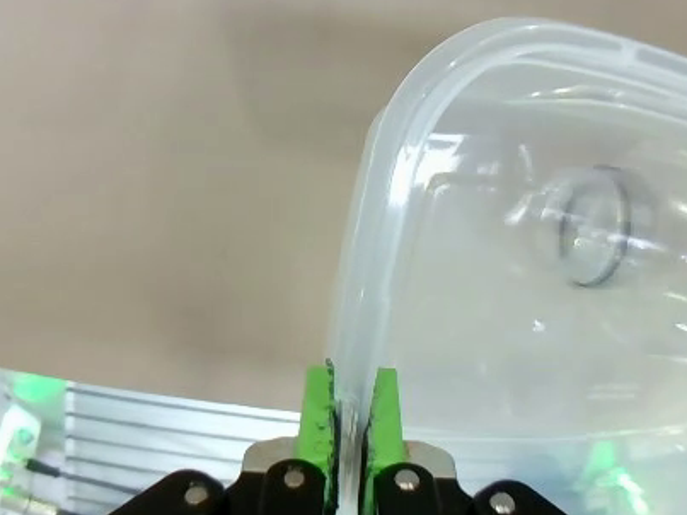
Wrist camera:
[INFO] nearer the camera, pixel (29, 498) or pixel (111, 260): Pixel (111, 260).
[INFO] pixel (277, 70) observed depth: 13.3 in.
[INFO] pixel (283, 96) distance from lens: 13.6 in.
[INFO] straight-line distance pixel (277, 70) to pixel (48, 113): 5.4 in.
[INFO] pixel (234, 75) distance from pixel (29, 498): 18.4 in.
